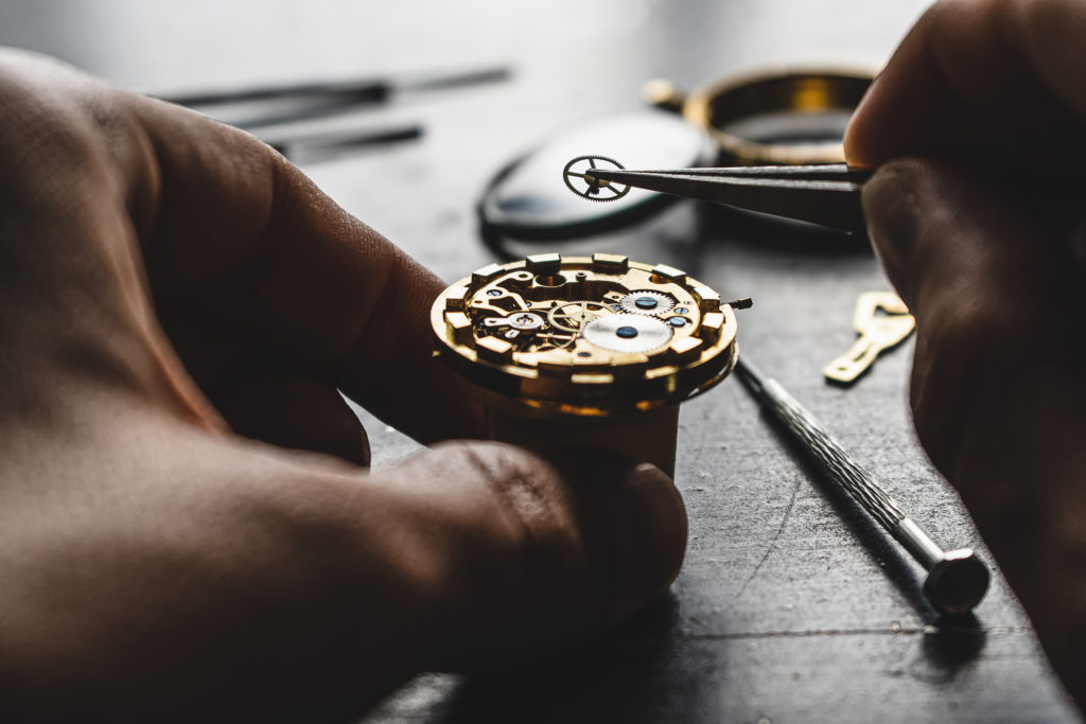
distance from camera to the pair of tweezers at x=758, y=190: 163 mm
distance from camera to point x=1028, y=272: 148 mm
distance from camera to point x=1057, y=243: 150 mm
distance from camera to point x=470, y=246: 237 mm
